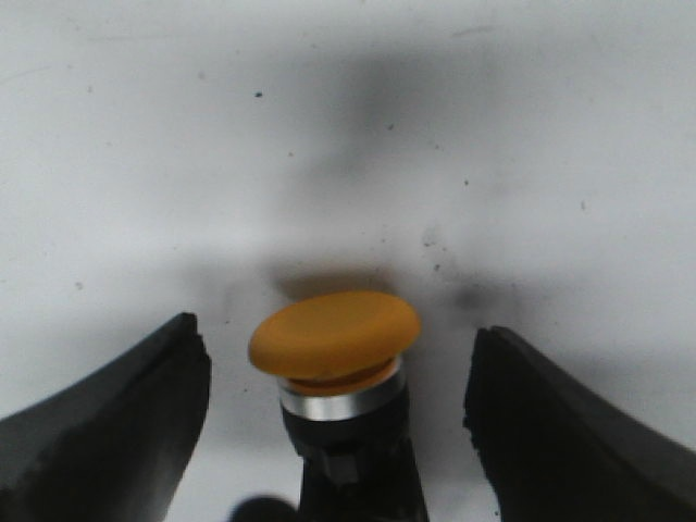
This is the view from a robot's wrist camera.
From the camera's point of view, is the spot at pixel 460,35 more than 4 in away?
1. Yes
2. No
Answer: 1
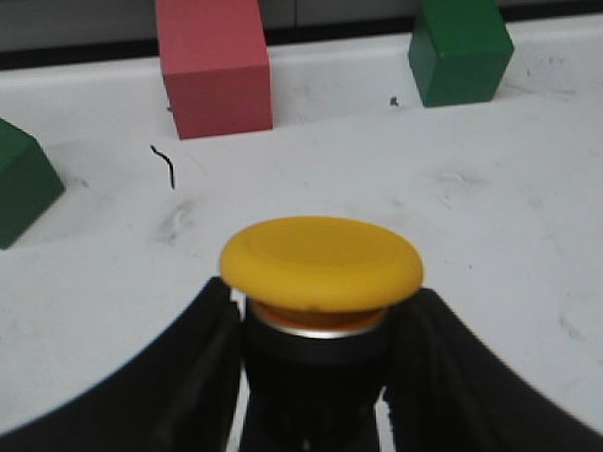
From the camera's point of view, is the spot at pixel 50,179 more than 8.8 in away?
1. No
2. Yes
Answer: 2
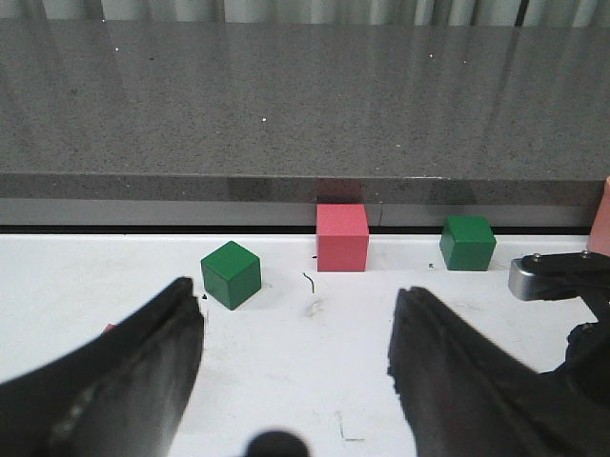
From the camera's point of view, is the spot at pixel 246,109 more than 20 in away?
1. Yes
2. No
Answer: 1
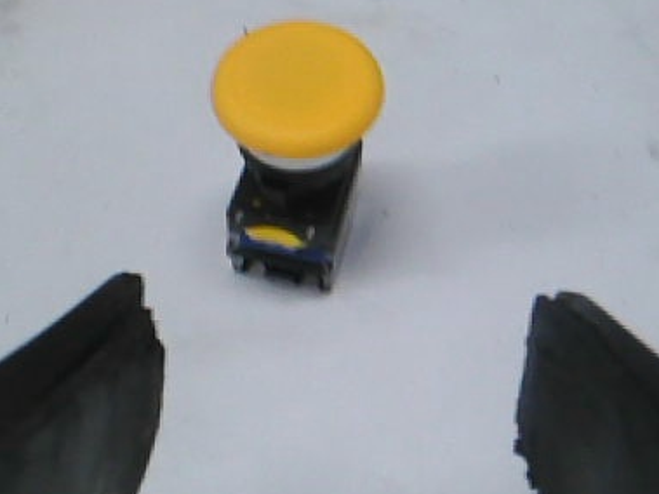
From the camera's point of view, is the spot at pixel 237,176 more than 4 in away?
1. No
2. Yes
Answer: 2
